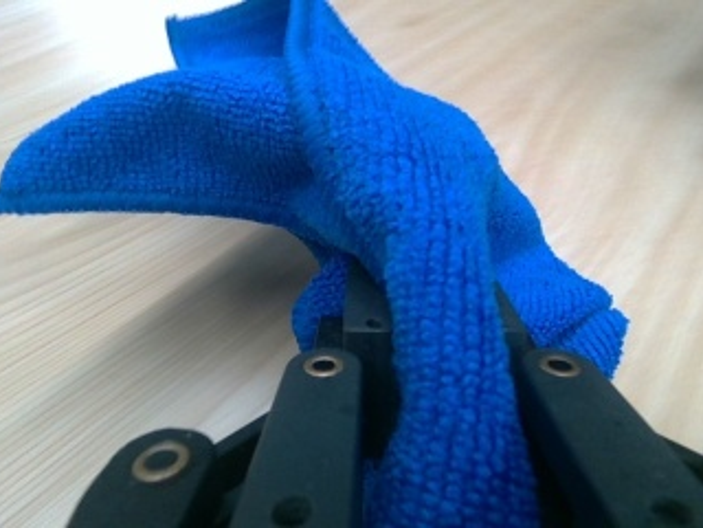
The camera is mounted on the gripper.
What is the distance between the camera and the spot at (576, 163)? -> 0.221 meters
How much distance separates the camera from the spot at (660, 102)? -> 0.252 meters
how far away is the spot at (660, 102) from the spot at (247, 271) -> 0.237 meters
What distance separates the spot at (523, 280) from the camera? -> 0.129 meters
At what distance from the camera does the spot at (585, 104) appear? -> 0.247 meters
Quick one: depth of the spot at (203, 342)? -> 0.164 meters
